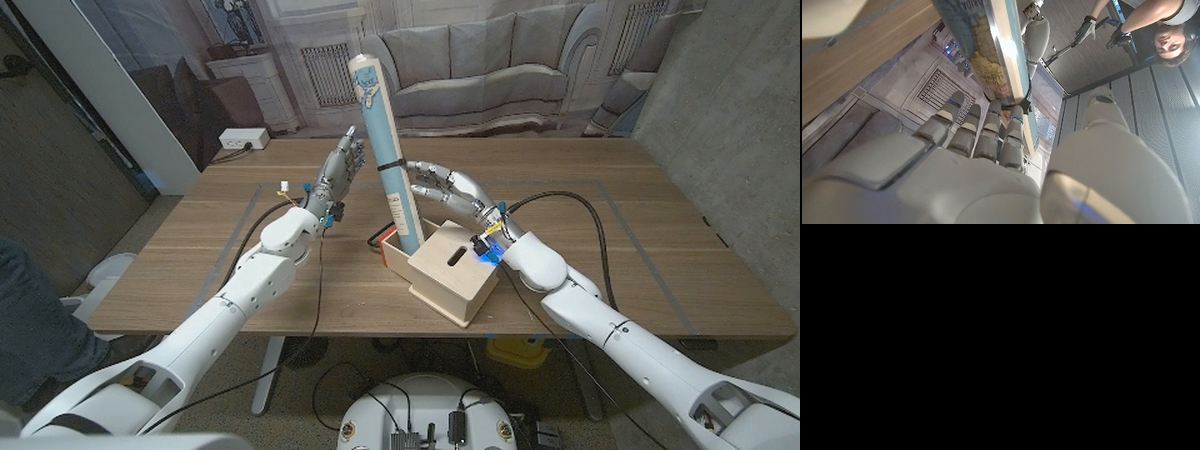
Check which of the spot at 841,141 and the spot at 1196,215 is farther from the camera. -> spot at 1196,215
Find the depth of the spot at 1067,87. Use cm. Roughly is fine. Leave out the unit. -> 232
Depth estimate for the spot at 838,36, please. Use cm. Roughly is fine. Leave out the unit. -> 31
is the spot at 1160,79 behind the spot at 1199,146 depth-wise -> yes
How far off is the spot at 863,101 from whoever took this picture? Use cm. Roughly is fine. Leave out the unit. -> 55
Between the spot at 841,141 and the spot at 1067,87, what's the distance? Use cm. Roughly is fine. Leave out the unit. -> 229
